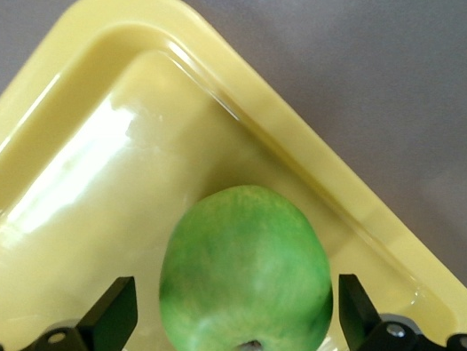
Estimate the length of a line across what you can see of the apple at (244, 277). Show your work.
Physical size ~ 6.8 cm
Opposite edges: (161, 277), (329, 277)
Size in pixels = 329 - 161 = 168 px
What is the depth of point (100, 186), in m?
0.180
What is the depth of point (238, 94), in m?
0.138
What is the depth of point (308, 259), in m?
0.133
